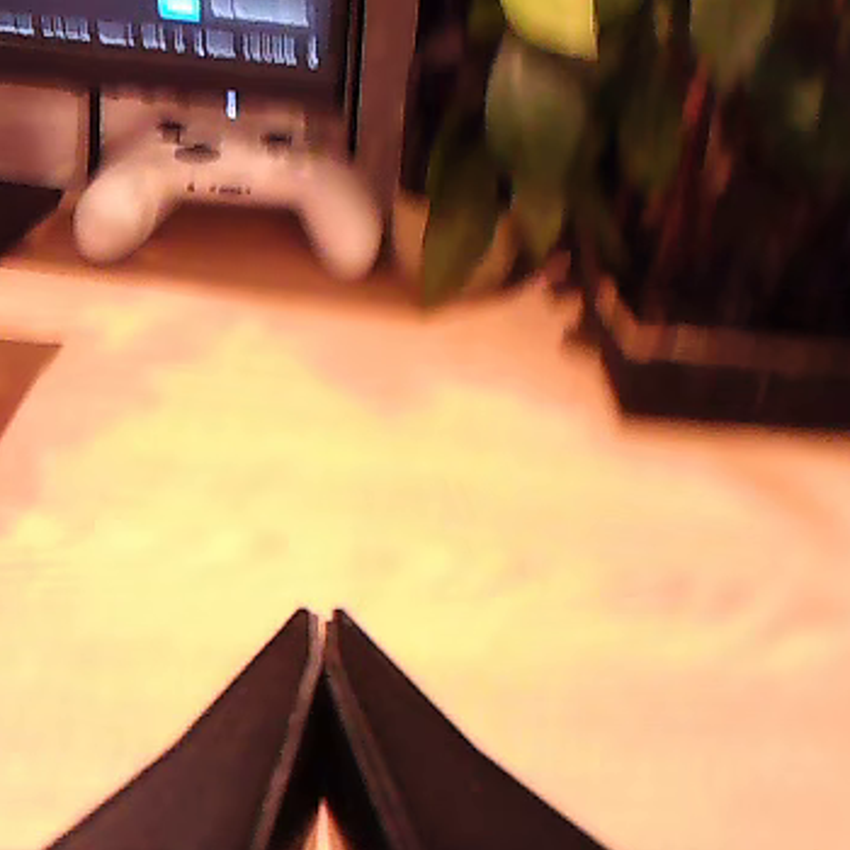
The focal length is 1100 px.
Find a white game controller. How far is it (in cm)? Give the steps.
Position in the image: (161, 173)
Opposite edges: (85, 191), (380, 211)
Size in pixels = √((380 − 85)² + (211 − 191)²) = 296 px
Physical size ≈ 15.2 cm
Distance from the camera = focal length × physical size ÷ size in pixels = 1100 × 15.2 ÷ 296 = 56.5 cm
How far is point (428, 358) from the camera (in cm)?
49.7
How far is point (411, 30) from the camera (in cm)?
53.1
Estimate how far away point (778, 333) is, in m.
0.484
